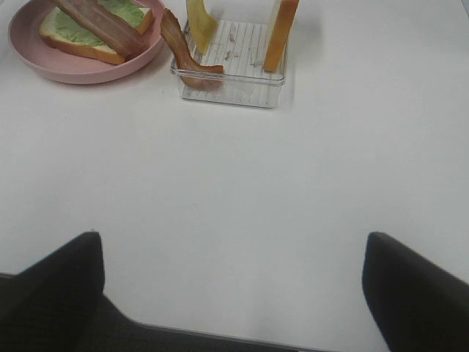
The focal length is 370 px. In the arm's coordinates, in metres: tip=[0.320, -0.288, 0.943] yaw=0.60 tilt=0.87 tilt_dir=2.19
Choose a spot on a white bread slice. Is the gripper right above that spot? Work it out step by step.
White bread slice: pixel (103, 53)
Going straight down, the gripper lands at: (234, 324)
Error right in the image ≈ -0.160 m
Error up in the image ≈ 0.315 m
Image right, in the arm's axes = (cos(yaw), sin(yaw)) = (cos(0.60), sin(0.60)) = (0.825, 0.565)
Image up, in the arm's axes = (-sin(yaw), cos(yaw)) = (-0.565, 0.825)
Move = error right × image right + error up × image up = -0.160 × (0.825, 0.565) + 0.315 × (-0.565, 0.825) = (-0.310, 0.169) m
Goal = tip + move = (0.320, -0.288) + (-0.310, 0.169) = (0.010, -0.119) m
Length of the move = √((-0.310)² + 0.169²) = 0.353 m
Lined up (within 0.02 m)? 0.353 ≥ 0.02, so no
